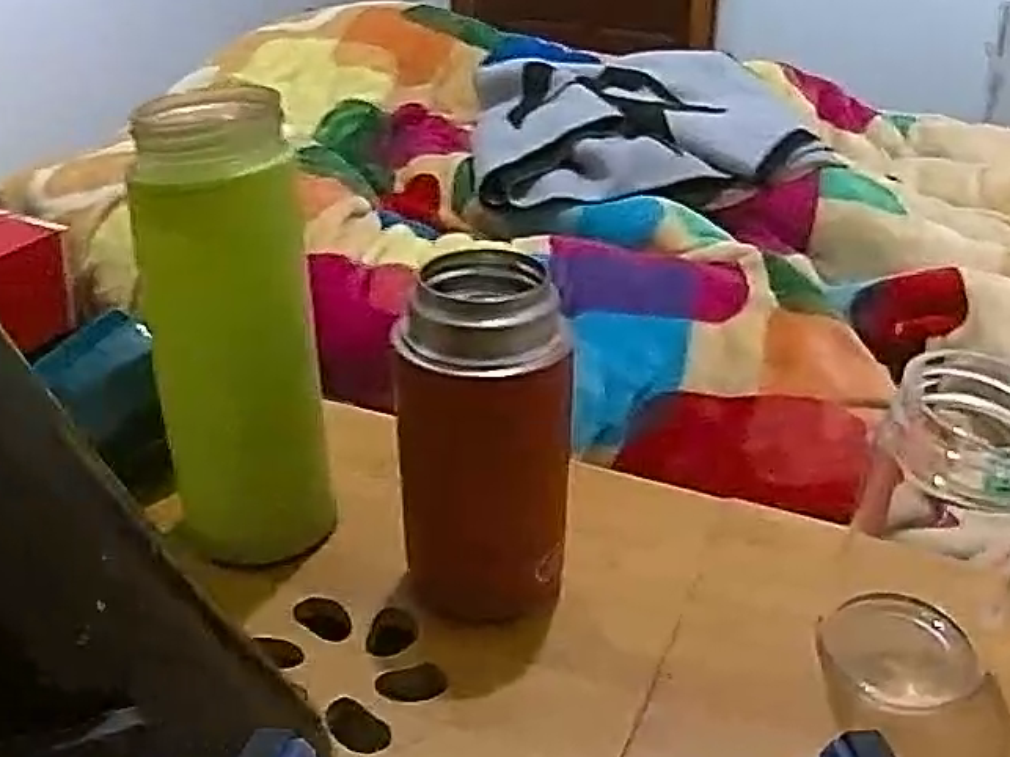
If this image were split down the middle into two tiles, which tile would lack the green bottle located at x=231, y=325, left or right?
Answer:
right
Would you need to subtract from the green bottle located at x=231, y=325's x-coordinate to reach the centre's x?
Answer:
no
